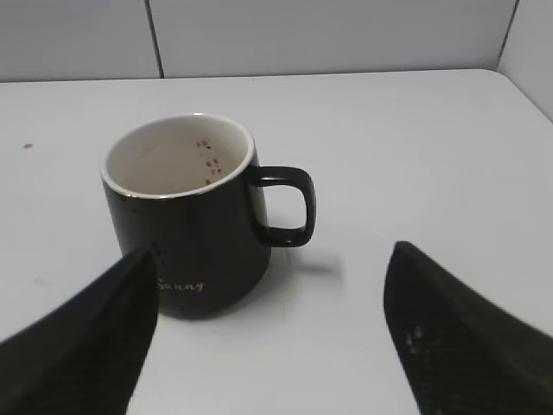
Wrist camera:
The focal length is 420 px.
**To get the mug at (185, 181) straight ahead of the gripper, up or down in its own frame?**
Move down.

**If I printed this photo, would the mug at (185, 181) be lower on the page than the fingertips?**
No.

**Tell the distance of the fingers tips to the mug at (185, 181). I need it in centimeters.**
Distance is 17.1 cm.

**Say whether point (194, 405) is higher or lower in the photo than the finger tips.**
In the photo, point (194, 405) appears lower than the finger tips.

